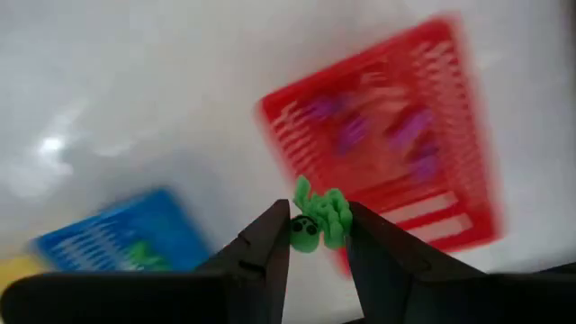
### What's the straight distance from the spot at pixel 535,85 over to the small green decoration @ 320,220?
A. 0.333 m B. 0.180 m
B

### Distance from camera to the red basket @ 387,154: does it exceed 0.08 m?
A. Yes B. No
A

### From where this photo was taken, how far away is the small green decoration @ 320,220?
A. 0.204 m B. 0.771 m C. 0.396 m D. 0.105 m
D

